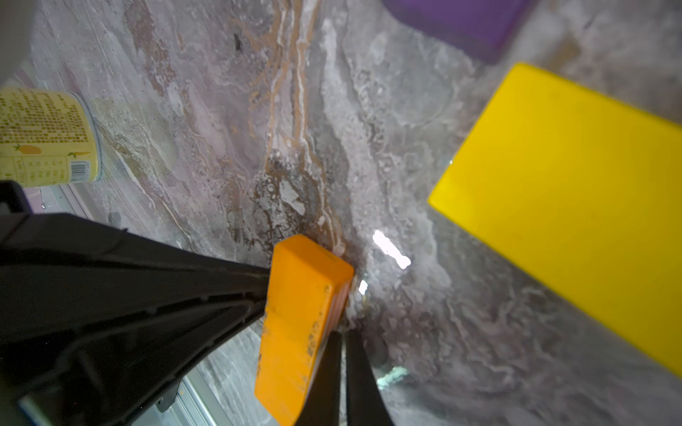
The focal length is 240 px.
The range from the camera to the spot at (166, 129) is 14.3 cm.
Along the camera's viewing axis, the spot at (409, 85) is 6.7 cm out.
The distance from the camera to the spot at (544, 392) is 6.5 cm.
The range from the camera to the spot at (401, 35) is 6.5 cm.
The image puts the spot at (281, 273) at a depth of 9.0 cm.
